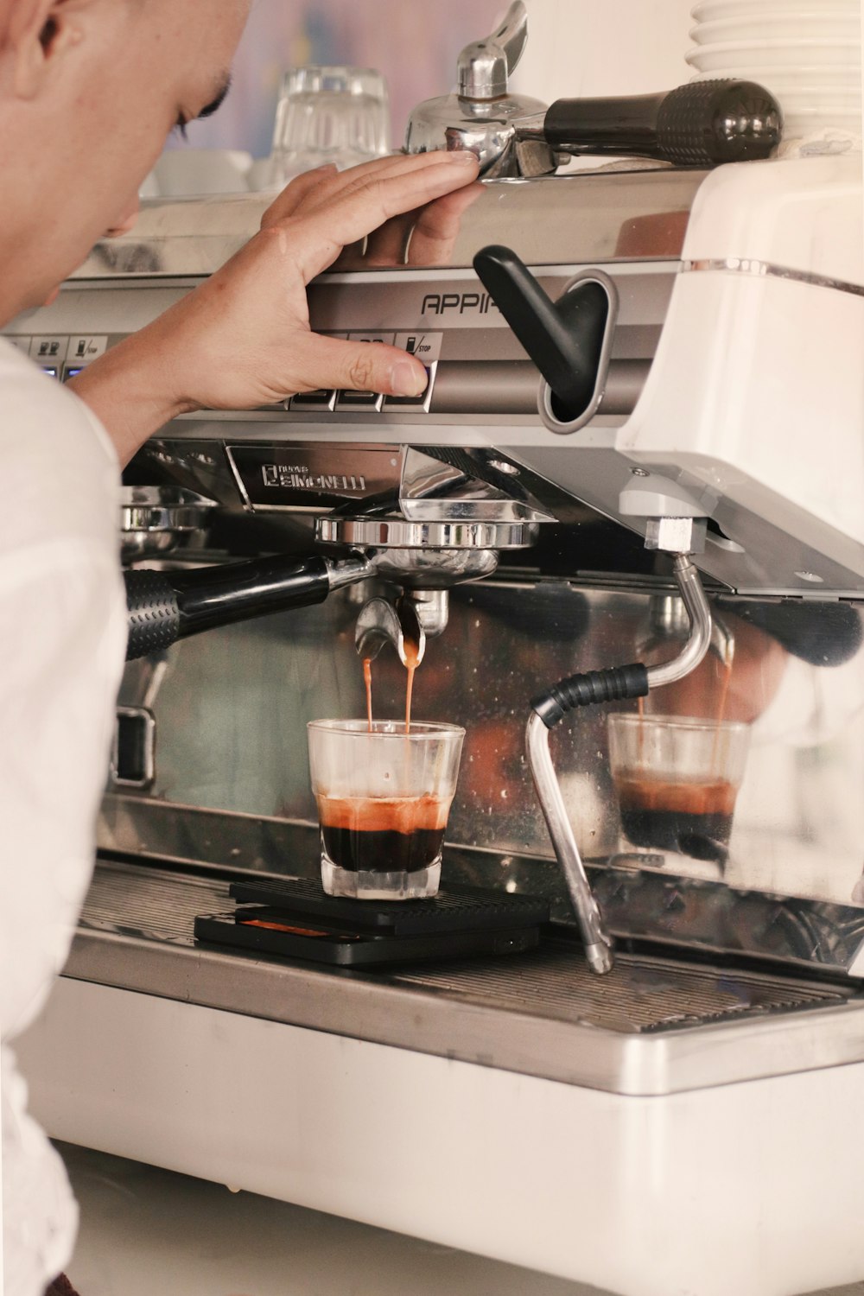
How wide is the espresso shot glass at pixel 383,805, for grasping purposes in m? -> 0.065 m
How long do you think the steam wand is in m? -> 0.197 m
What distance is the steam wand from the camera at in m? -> 1.123 m
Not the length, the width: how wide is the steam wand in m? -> 0.069 m
